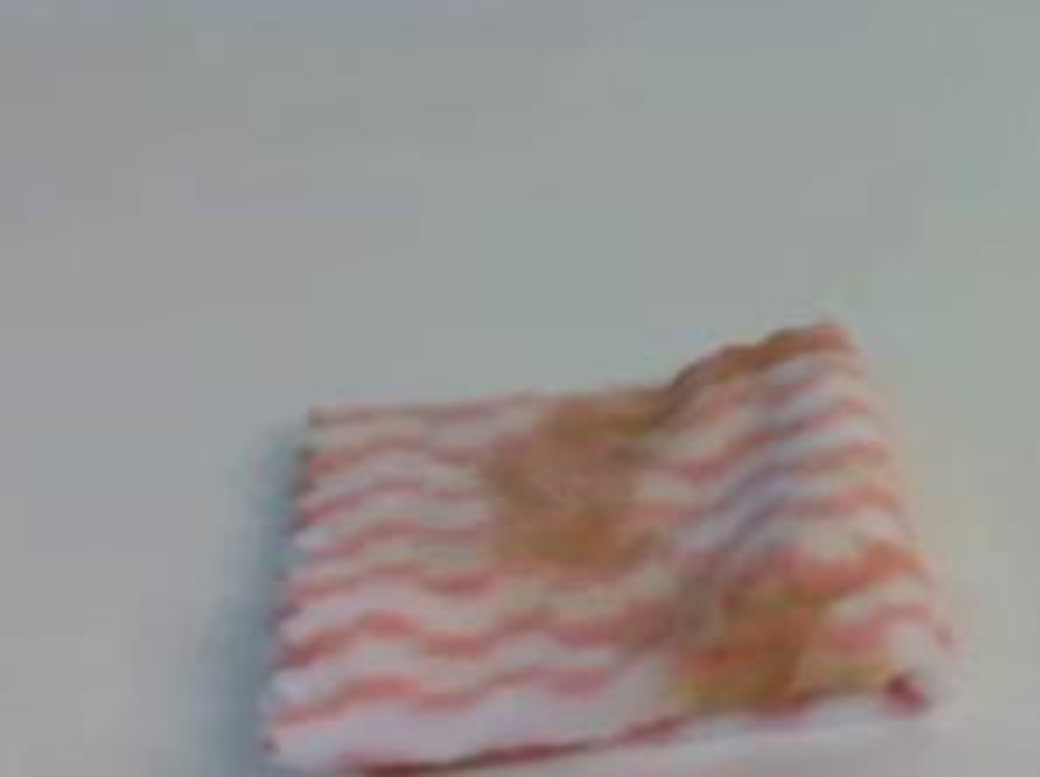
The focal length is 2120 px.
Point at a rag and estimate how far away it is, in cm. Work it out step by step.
Position in the image: (607, 551)
Edge pixels: (277, 594), (909, 512)
Size in the image = √((909 − 277)² + (594 − 512)²) = 637 px
Real size ≈ 10.6 cm
Depth = focal length × real size ÷ size in the image = 2120 × 10.6 ÷ 637 = 35.3 cm
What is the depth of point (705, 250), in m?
0.46
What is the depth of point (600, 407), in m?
0.41
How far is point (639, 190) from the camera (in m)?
0.48
